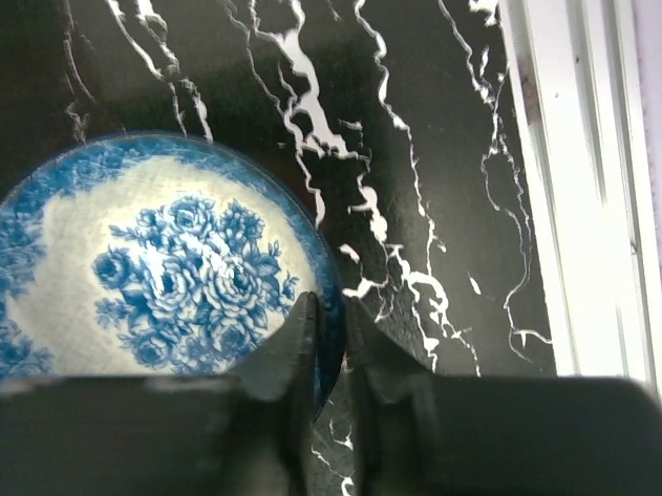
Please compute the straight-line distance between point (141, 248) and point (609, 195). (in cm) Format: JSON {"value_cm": 22.9}
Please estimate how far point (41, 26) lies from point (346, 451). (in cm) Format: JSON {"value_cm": 26.3}
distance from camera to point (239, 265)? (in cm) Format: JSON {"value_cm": 14.5}
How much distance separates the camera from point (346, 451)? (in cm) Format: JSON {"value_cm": 23.4}
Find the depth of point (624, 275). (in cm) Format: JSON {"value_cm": 23.6}
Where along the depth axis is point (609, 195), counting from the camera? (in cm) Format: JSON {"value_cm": 21.6}
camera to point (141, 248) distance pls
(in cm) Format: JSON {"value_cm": 14.2}
